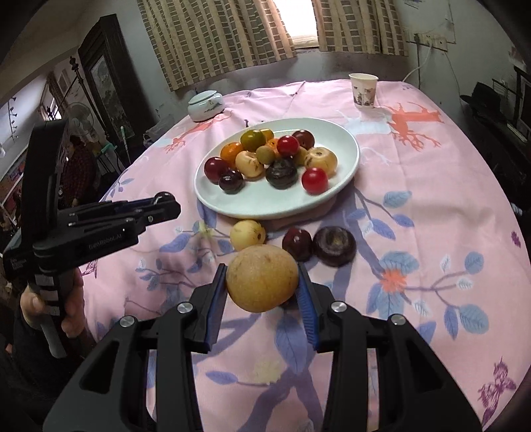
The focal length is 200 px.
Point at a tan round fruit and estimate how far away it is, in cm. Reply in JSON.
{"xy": [262, 275], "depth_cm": 10.4}
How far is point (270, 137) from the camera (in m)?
0.34
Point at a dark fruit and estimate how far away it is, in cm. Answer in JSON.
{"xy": [334, 243], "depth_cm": 18.8}
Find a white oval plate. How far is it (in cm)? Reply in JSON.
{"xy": [259, 200], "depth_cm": 27.6}
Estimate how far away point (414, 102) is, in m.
0.36
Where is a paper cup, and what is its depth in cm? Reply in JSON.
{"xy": [364, 83], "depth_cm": 35.3}
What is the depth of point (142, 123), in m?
1.44
